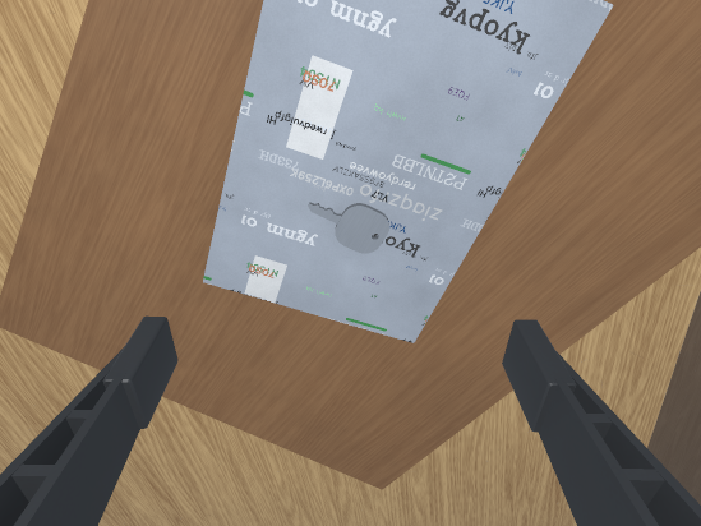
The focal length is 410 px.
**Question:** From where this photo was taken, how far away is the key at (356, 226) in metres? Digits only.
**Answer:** 0.223

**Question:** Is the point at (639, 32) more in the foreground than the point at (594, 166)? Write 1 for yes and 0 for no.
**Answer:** 1

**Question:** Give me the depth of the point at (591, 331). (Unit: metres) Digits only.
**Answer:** 0.282

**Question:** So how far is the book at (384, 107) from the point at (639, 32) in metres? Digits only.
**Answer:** 0.121

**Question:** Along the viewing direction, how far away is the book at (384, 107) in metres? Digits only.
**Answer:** 0.190

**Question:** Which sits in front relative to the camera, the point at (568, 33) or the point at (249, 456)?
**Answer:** point at (568, 33)

